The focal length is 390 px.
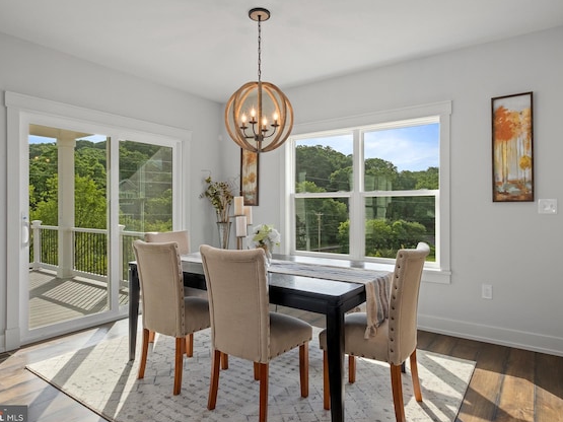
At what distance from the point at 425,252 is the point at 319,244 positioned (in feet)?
8.10

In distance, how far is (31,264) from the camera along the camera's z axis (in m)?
3.44

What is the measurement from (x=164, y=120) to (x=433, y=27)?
2.97m

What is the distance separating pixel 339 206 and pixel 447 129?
139 cm

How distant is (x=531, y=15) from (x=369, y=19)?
119 cm

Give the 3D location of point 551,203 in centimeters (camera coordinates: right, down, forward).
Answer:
(215, -6, 309)

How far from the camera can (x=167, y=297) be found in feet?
8.22

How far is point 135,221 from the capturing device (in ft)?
14.1

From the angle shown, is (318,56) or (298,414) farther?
(318,56)

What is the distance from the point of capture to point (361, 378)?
265 cm

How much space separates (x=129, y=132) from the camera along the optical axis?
13.8 ft

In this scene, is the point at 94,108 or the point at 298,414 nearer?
the point at 298,414

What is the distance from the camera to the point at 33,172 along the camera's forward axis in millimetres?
3449

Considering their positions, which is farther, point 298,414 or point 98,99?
point 98,99

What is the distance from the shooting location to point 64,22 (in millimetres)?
2989

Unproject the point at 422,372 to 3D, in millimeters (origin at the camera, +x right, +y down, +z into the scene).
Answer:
(992, 1138, 2737)

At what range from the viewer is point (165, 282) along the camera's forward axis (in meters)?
2.49

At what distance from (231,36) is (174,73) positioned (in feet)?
3.78

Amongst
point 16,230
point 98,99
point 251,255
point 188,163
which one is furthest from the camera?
point 188,163

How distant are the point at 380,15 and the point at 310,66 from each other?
1.12 metres

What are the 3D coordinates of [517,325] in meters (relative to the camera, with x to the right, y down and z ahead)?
(1.97, 0.95, 3.24)

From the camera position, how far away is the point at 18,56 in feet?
10.8

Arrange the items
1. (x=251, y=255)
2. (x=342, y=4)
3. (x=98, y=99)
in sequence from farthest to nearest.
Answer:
(x=98, y=99), (x=342, y=4), (x=251, y=255)
